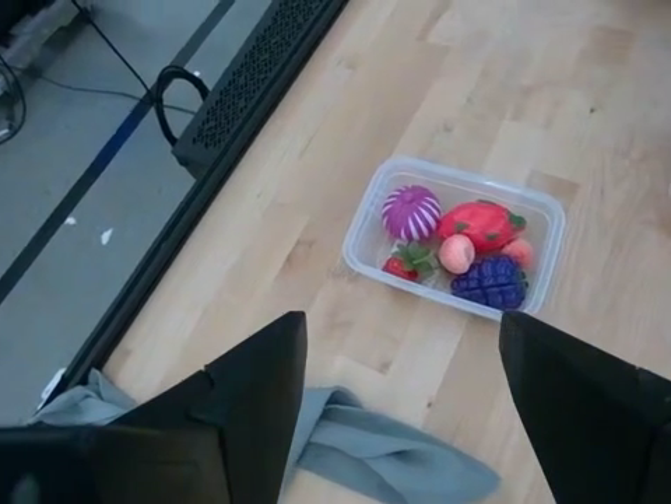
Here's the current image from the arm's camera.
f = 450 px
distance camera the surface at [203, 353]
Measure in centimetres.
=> 44.0 centimetres
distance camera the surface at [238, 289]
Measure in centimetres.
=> 46.0 centimetres
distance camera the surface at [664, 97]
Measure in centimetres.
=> 45.3 centimetres
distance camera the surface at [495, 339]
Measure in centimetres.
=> 39.1 centimetres
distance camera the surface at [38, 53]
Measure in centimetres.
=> 204.6 centimetres
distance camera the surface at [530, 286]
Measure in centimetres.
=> 38.1 centimetres
